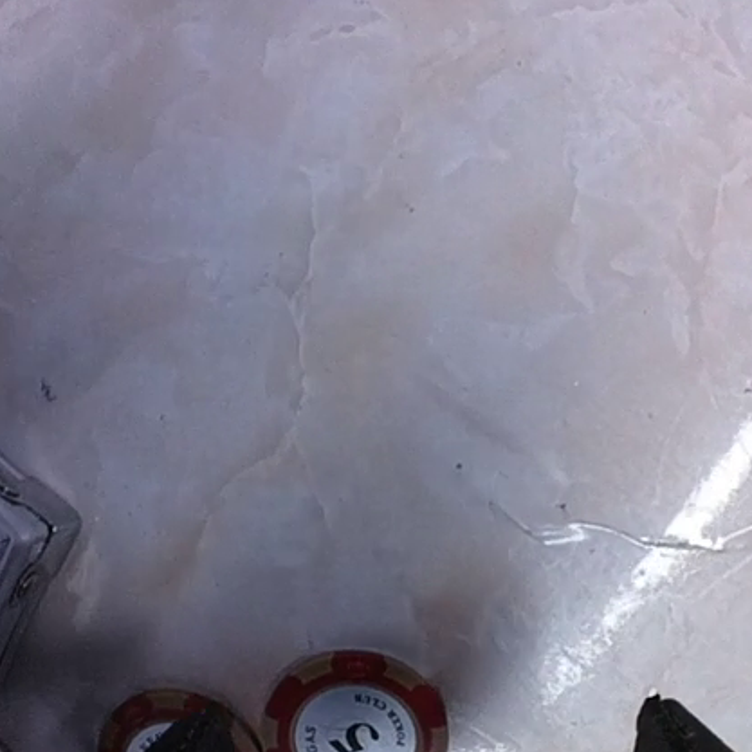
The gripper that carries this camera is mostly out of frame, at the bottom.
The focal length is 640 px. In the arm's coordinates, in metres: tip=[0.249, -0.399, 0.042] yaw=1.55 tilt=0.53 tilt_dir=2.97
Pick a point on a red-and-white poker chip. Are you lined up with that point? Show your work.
Red-and-white poker chip: at (356, 734)
Going straight down, the gripper lands at: (416, 679)
Offset right in the picture ≈ -0.013 m
Offset up in the picture ≈ -0.012 m
Picture right, in the arm's axes = (cos(yaw), sin(yaw)) = (cos(1.55), sin(1.55)) = (0.021, 1.000)
Picture up, in the arm's axes = (-sin(yaw), cos(yaw)) = (-1.000, 0.021)
Move = offset right × picture right + offset up × picture up = -0.013 × (0.021, 1.000) + (-0.012) × (-1.000, 0.021) = (0.012, -0.013) m
New position = tip + move = (0.249, -0.399) + (0.012, -0.013) = (0.261, -0.412) m
Length of the move = √(0.012² + (-0.013)²) = 0.018 m
Lined up (within 0.02 m)? 0.018 < 0.02, so yes
